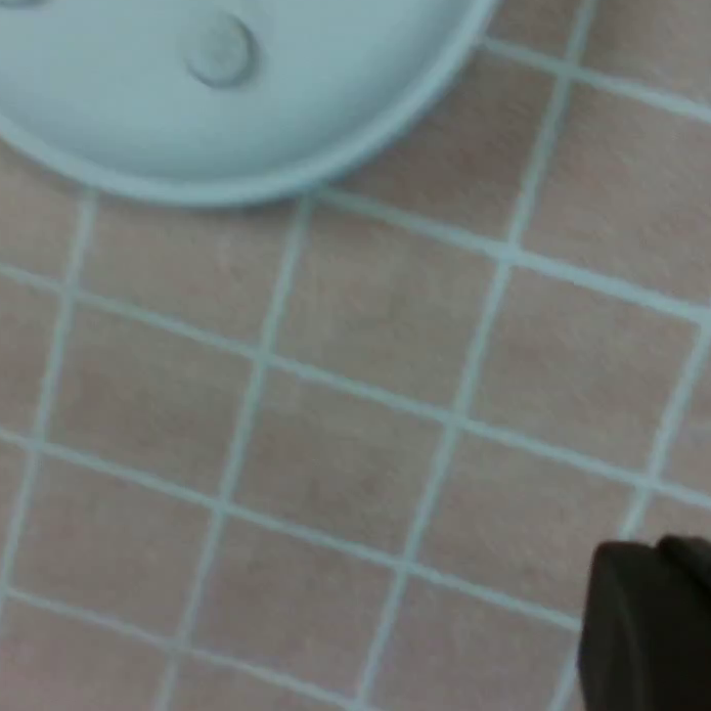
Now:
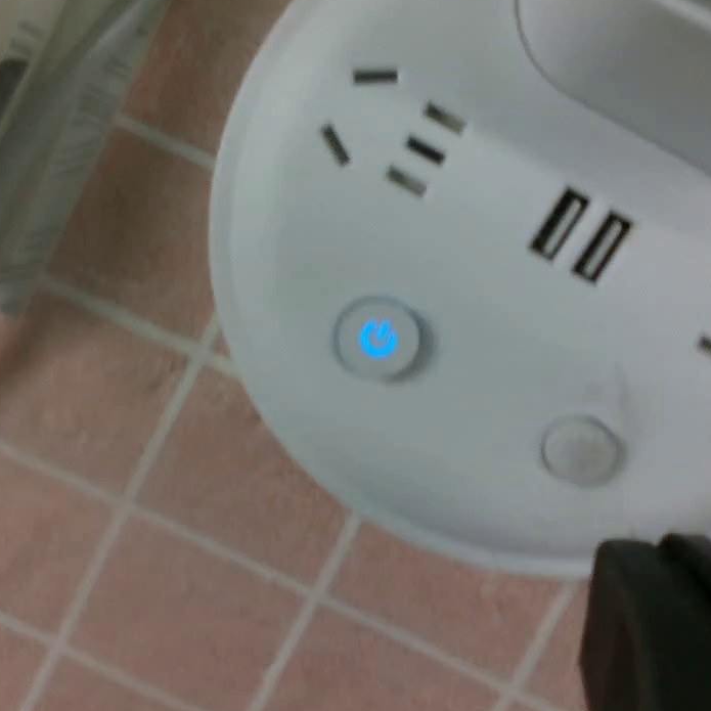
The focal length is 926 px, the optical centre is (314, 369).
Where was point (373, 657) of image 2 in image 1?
[135, 336]
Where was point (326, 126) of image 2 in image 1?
out of view
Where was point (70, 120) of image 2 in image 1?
out of view
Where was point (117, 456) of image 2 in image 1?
out of view
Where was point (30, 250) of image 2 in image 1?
out of view
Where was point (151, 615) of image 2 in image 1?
out of view
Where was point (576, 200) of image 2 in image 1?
out of view
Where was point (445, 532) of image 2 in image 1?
[136, 173]
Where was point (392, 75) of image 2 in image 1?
out of view
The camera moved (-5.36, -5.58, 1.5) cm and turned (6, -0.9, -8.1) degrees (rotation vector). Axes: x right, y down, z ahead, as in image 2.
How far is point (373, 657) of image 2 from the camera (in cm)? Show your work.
In image 1: (135, 336)
Lens distortion: small
Corrected for the turn = (135, 336) rotated by (-6, 0.9, 8.1) degrees = (150, 409)
Disparity in y = 409 - 657 = -248 px
Pixels from centre = 409 - 369 = 40 px
Depth = (focal length * move down - pixels from centre * move ahead) / disparity = (926 * (-5.58) - 40 * 1.5) / (-248) = (-5167.08 - 60) / (-248) = -5227.08 / (-248) = 21.1 cm
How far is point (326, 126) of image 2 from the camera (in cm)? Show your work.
In image 1: out of view, so can't triangulate
Depth by eye: about 16.4 cm
